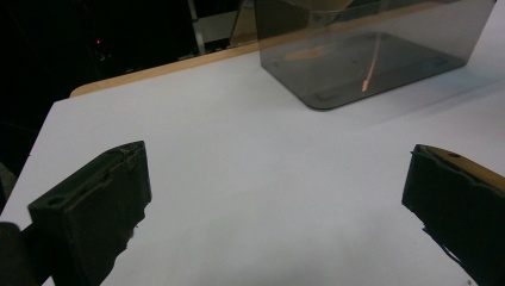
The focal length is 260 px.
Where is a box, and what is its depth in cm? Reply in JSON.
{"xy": [345, 49], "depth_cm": 23.5}
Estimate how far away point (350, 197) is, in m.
0.186
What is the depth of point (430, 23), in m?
0.249
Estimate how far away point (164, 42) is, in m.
1.459
